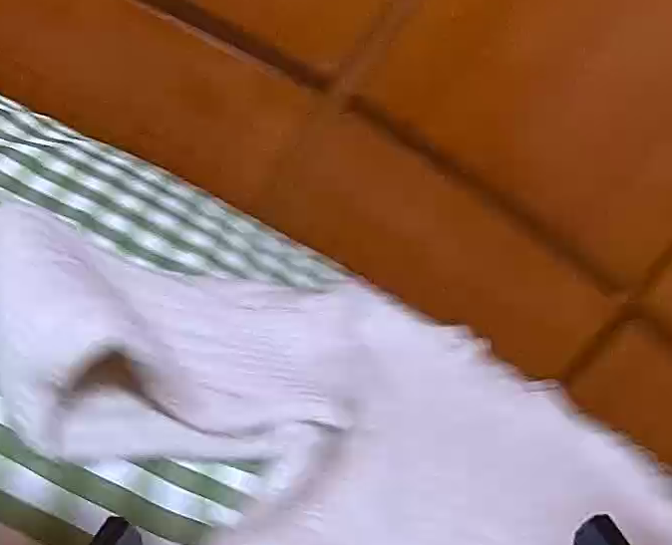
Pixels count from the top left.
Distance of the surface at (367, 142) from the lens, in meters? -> 0.566 meters.
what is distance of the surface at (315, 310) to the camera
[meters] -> 0.408 meters.
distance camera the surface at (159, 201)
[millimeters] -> 447 millimeters.
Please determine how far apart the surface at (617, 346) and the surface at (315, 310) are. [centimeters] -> 43.5 centimeters.
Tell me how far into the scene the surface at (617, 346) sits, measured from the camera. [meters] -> 0.667 meters.
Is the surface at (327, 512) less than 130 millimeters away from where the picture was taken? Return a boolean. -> False
